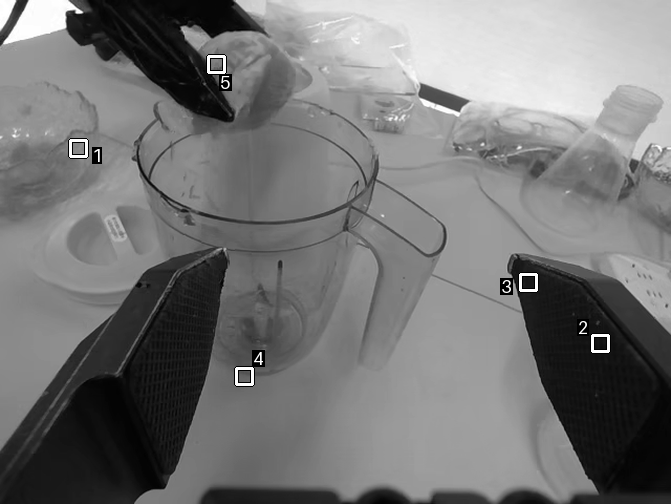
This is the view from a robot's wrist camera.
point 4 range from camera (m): 0.31
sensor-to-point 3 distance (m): 0.09
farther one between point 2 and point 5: point 5
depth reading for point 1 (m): 0.40
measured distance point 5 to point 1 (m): 0.29
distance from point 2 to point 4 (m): 0.28
